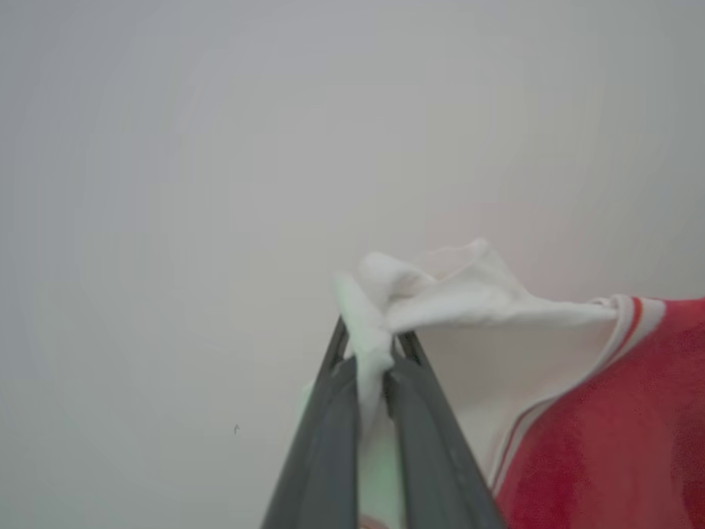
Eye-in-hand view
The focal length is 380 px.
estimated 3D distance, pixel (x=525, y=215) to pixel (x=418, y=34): 13 centimeters
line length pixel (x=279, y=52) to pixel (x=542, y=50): 16 centimeters
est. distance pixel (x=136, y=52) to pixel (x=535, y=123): 24 centimeters
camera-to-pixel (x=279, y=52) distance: 23 centimeters
